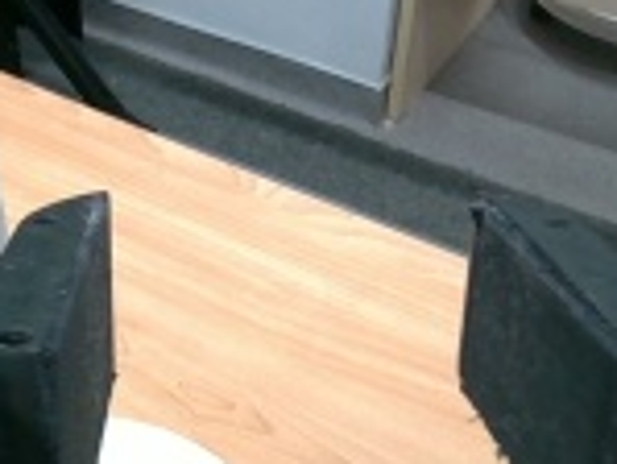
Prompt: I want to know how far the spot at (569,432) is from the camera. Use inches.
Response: 3.3 in

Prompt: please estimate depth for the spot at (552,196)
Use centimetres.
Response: 162.4 cm

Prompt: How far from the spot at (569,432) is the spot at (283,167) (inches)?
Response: 61.8 in

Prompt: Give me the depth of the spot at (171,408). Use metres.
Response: 0.501 m

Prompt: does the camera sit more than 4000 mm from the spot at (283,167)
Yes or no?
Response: no

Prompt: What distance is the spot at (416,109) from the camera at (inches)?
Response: 70.9 in

